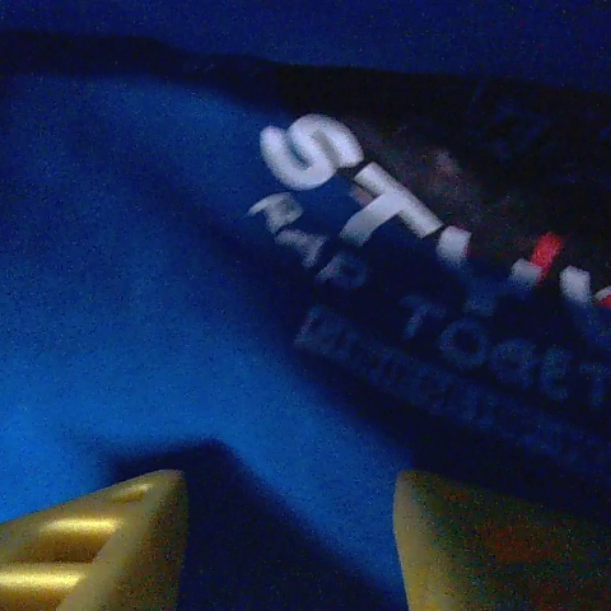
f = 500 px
Does the claw lie to the right of the blue inside-out t-shirt near (64, 280) here? Reply YES or NO.
Answer:
YES.
The pale printed graphic near (453, 242) is fixed in place; which horizontal direction should the blue inside-out t-shirt near (64, 280) be shifted to reach it?
Answer:
right
